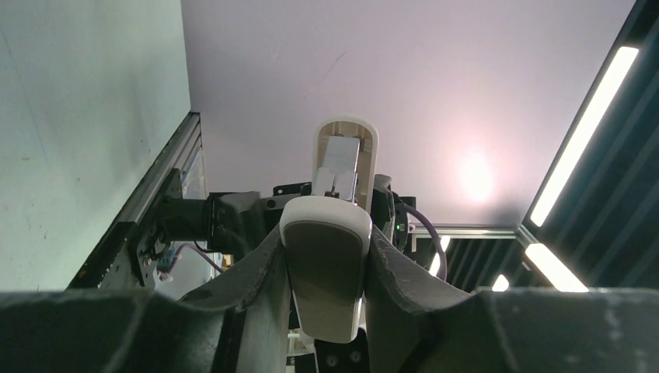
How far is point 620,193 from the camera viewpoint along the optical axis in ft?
5.65

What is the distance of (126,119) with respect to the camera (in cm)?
37.4

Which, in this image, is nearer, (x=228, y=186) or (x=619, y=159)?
(x=228, y=186)

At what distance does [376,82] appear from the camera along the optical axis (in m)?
0.73

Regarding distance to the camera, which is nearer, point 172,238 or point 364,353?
point 364,353

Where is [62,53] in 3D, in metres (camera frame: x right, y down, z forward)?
(-0.209, -0.105, 0.257)

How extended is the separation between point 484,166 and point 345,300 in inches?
33.91

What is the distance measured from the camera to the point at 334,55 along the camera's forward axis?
689 mm

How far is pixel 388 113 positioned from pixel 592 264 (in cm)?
186.3

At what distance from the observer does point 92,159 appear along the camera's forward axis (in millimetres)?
306

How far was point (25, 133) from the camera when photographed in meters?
0.22

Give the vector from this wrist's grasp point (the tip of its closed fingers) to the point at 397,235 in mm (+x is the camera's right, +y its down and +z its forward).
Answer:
(64, 26, 164)

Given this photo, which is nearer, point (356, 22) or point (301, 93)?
point (356, 22)

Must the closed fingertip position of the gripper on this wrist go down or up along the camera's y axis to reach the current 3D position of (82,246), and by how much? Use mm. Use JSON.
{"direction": "down", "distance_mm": 35}

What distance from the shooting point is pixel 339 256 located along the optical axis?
11.0cm

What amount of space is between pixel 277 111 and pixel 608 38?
30.07 inches

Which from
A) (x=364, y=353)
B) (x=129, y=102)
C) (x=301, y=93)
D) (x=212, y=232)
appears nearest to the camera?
(x=364, y=353)

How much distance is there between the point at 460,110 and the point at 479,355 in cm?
83.2

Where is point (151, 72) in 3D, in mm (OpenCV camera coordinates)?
(-242, -155, 447)

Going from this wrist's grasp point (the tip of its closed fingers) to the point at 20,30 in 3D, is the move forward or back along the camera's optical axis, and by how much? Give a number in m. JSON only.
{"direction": "forward", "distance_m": 0.067}

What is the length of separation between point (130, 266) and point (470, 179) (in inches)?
31.68

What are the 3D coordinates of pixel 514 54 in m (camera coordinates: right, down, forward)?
(0.407, -0.297, 0.734)

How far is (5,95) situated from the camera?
20.5 centimetres

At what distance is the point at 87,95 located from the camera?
295 mm

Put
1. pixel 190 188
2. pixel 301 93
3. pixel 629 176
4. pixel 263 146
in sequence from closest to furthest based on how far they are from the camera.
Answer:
pixel 190 188 < pixel 301 93 < pixel 263 146 < pixel 629 176

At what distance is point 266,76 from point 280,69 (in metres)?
0.03

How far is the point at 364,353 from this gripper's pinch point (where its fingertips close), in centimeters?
15.1
